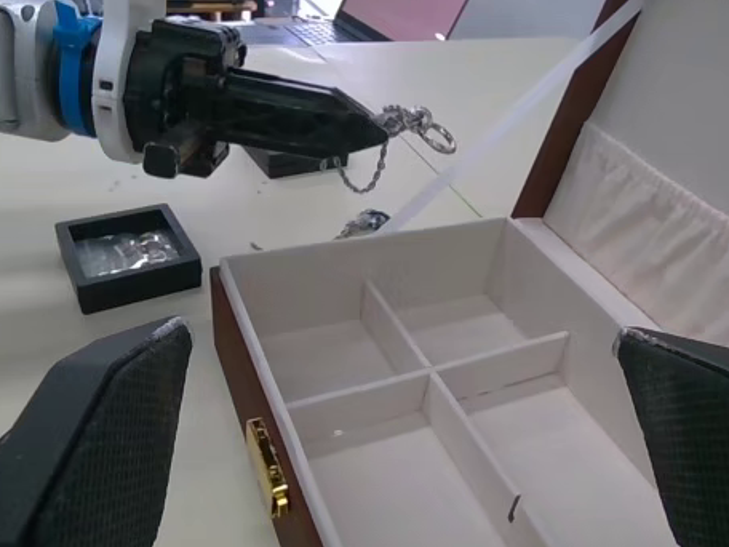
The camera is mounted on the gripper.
Q: What distance is the spot at (280, 203) from the camera at? Roughly is fine.
A: Approximately 18in.
Q: What distance is the spot at (638, 99) from the camera at? Roughly is fine.
A: Approximately 12in.
Q: What distance is the spot at (248, 536) from the camera at? Roughly is fine.
A: Approximately 10in.
Q: What distance is the spot at (304, 184) from the camera at? Roughly is fine.
A: Approximately 19in.
Q: What distance is the spot at (584, 434) from the camera at? Roughly is fine.
A: Approximately 12in.
Q: What distance is the spot at (323, 194) from the camera at? Roughly is fine.
A: Approximately 19in.
Q: Compute the norm of the vector from the spot at (582, 99) to the spot at (584, 434). Roughly is fine.
A: Approximately 7in.
